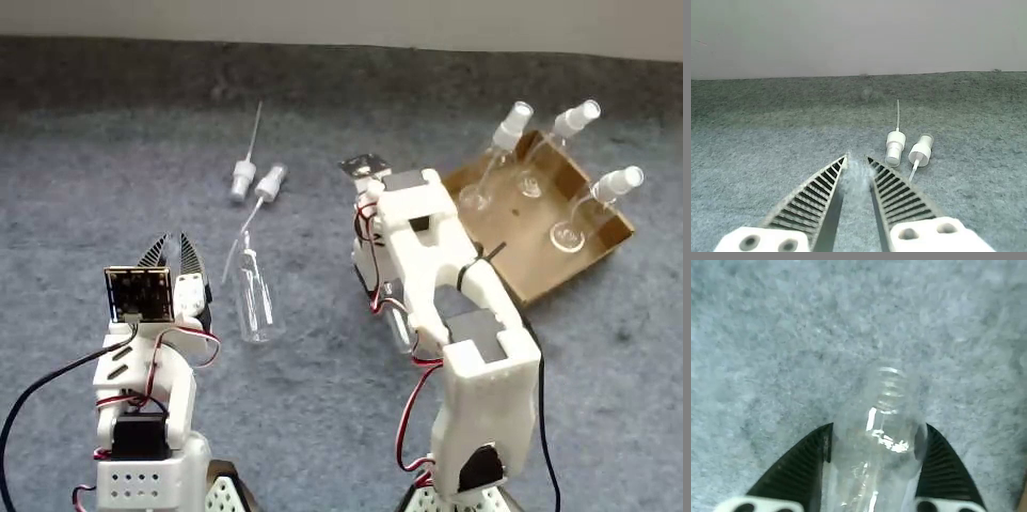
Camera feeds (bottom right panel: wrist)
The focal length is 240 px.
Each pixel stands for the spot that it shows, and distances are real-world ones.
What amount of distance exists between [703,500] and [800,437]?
0.332 feet

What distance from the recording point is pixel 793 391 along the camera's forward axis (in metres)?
0.118

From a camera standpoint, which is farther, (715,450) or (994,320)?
(715,450)

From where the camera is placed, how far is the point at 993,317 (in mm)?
97

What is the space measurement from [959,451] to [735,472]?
0.449 feet

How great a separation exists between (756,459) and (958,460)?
0.375ft

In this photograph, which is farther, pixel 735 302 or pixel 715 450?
pixel 715 450

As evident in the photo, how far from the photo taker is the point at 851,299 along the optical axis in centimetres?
9.6

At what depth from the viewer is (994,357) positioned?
10.5cm

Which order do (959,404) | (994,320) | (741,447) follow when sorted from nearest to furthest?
(994,320), (959,404), (741,447)

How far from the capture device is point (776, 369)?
0.113 meters

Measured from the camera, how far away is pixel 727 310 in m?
0.100

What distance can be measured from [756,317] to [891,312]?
57 millimetres

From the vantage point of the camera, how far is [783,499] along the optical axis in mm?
76

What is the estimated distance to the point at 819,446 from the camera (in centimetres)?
10.6

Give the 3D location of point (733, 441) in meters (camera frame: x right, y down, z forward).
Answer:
(-0.075, 0.032, 0.136)

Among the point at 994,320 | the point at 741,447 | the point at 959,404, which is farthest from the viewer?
the point at 741,447

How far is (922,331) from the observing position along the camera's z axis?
3.97 inches

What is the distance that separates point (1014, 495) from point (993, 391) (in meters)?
0.082

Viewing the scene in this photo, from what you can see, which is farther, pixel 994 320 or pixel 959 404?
pixel 959 404

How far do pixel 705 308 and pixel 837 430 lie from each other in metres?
0.080

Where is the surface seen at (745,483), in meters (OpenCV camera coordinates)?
(-0.078, 0.063, 0.155)

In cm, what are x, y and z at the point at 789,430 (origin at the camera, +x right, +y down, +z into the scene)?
(-4.2, 2.5, 13.1)
